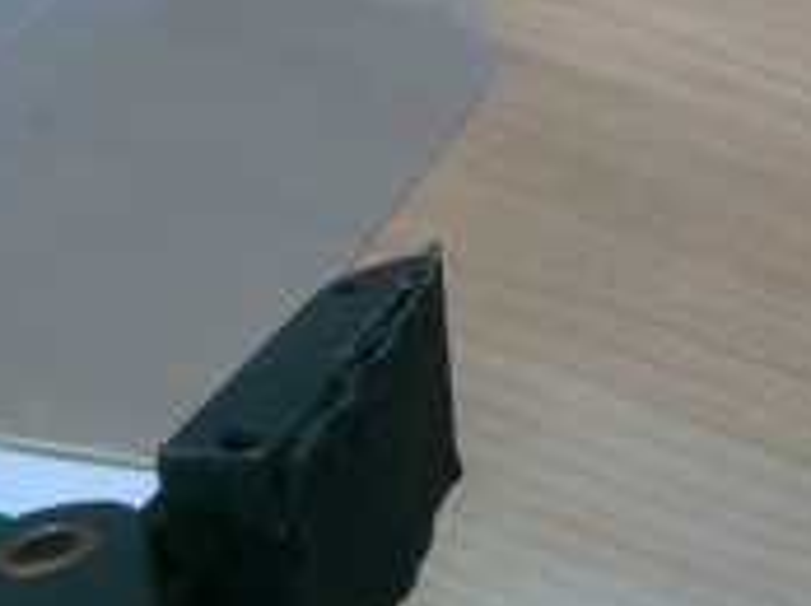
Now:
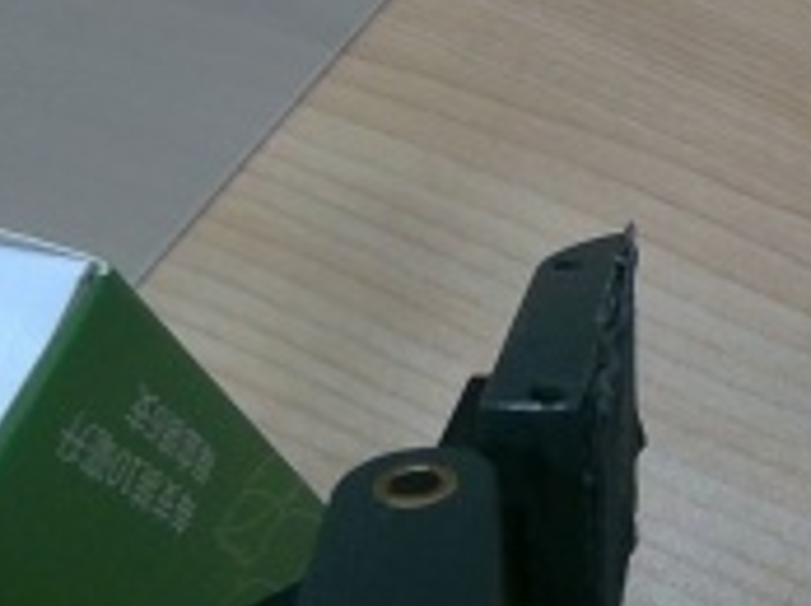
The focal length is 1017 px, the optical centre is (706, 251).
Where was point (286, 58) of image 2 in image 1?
[315, 258]
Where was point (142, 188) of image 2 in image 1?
[192, 385]
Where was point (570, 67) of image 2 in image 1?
[566, 248]
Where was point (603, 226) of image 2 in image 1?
[603, 390]
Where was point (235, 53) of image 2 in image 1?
[272, 260]
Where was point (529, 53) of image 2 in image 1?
[528, 237]
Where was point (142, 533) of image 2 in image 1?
on the gripper
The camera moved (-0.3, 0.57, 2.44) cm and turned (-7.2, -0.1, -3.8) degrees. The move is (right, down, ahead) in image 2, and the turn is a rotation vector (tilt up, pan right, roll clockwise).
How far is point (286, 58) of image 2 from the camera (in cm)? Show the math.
Same point in image 1: (315, 258)
Lens distortion: small
With the camera's turn undone = (315, 258) rotated by (7.2, 0.1, 3.8) degrees = (318, 104)
Shift in y = 104 - 58 = 46 px
Pixels from centre = 104 - 251 = -147 px
Depth = (focal length * move down - pixels from centre * move ahead) / shift = (1017 * 0.57 - (-147) * 2.44) / 46 = (579.69 - (-358.68)) / 46 = 938.37 / 46 = 20.4 cm
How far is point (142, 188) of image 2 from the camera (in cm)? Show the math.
Same point in image 1: (192, 385)
Lens distortion: small
With the camera's turn undone = (192, 385) rotated by (7.2, 0.1, 3.8) degrees = (194, 223)
Shift in x = 194 - 142 = 52 px
Pixels from centre = 194 - 706 = -512 px
Depth = (focal length * move right - pixels from centre * move ahead) / shift = (1017 * (-0.3) - (-512) * 2.44) / 52 = (-305.1 - (-1249.28)) / 52 = 944.18 / 52 = 18.2 cm
